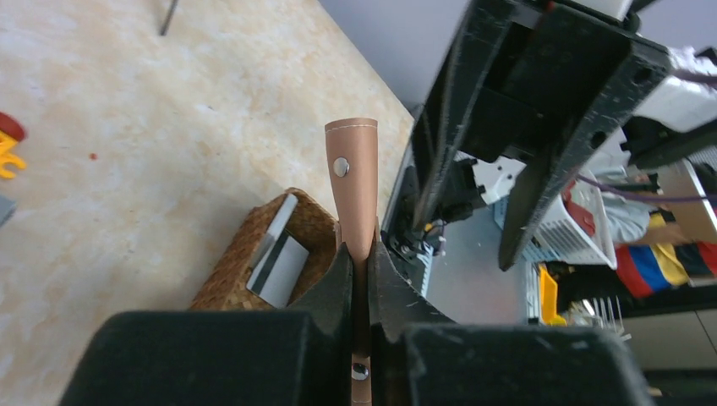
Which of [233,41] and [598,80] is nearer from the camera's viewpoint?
[598,80]

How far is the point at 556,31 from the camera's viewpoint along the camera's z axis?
0.573 feet

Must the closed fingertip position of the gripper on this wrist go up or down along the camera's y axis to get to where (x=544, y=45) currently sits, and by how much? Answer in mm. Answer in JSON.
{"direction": "up", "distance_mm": 98}

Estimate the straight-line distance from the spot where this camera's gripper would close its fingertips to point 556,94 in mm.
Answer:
138

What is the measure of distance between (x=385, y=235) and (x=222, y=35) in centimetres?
37.2

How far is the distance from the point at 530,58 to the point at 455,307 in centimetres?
56.5

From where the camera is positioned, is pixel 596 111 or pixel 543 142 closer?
pixel 596 111

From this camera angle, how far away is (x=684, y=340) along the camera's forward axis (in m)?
3.475

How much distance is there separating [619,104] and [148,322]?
0.207 m

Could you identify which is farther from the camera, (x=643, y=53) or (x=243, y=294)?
(x=243, y=294)

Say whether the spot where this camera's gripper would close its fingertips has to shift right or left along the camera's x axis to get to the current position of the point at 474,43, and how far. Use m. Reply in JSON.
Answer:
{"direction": "right", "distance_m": 0.054}

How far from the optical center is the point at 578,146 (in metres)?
0.180

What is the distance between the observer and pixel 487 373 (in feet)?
0.101

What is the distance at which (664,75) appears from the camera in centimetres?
16.3

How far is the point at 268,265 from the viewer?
1.369ft

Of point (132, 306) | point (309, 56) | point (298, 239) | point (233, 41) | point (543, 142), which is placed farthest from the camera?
point (309, 56)

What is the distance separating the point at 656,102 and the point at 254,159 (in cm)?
45.1

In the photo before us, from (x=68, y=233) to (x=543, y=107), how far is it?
36.4cm

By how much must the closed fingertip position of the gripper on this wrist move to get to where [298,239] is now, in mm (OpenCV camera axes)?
(-84, 27, 313)

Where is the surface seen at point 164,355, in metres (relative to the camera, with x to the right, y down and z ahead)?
(-0.017, 0.013, 0.031)

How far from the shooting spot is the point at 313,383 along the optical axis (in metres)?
0.036

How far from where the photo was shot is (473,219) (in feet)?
2.815

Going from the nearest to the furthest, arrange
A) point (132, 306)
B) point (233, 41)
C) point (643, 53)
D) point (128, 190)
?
point (643, 53), point (132, 306), point (128, 190), point (233, 41)

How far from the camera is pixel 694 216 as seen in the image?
3.004 feet

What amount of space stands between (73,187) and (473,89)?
1.088ft

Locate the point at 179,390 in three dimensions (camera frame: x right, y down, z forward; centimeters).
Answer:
(-1.5, 1.5, 3.0)

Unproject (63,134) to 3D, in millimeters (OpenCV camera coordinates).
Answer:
(-263, -60, 316)
